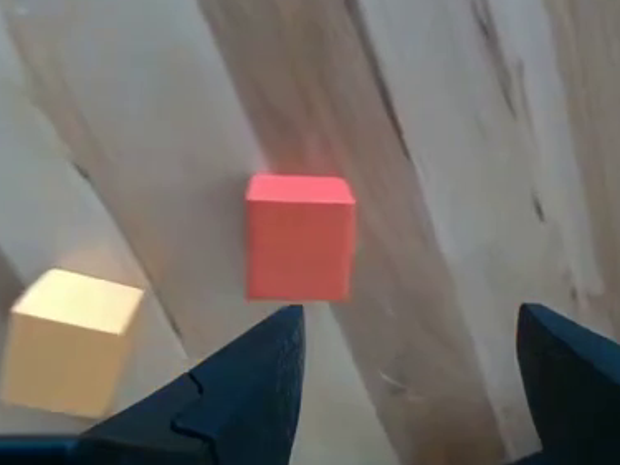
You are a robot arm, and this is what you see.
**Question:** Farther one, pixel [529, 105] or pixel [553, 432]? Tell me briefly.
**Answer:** Pixel [529, 105], it's more distant.

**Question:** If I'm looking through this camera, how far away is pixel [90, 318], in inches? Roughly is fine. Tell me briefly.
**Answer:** 6 inches from the camera.

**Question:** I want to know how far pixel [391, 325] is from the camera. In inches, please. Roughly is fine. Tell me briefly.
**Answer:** I'd estimate 7 inches.

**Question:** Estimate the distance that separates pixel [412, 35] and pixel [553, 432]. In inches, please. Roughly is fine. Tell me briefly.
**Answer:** Close to 5 inches.

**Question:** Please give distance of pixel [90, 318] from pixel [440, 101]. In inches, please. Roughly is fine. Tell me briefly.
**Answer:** Approximately 5 inches.

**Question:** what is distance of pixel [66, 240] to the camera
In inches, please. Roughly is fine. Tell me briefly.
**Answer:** That's 7 inches.

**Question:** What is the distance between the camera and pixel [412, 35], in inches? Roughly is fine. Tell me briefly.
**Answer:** 6 inches from the camera.

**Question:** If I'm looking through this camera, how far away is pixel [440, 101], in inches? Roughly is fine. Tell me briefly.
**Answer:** The depth is 6 inches.

